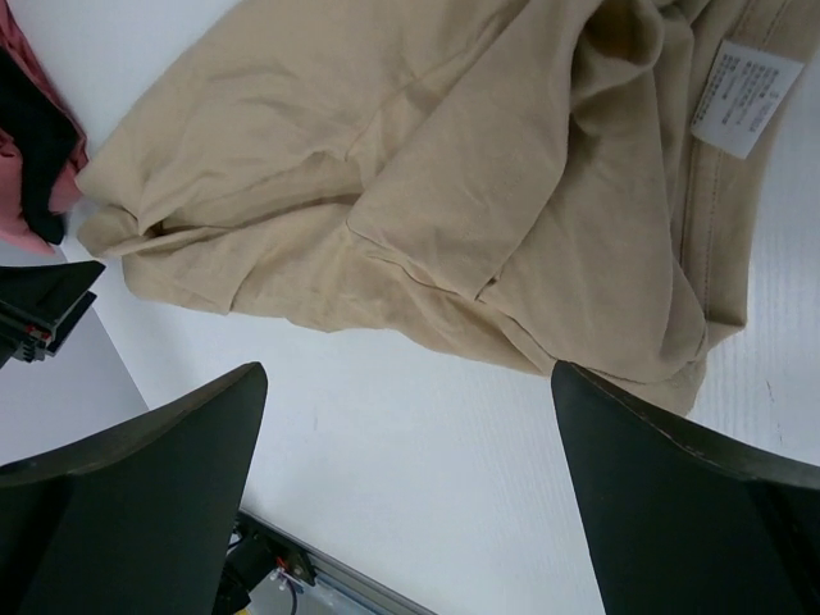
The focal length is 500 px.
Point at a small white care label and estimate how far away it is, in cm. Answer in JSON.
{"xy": [750, 82], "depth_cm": 16.8}
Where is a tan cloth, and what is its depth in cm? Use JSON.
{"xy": [477, 178], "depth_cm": 21.8}
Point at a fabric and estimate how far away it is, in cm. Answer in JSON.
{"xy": [44, 159], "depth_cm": 50.8}
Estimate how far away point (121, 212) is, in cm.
51.7
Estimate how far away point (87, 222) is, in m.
0.545
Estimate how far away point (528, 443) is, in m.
0.323
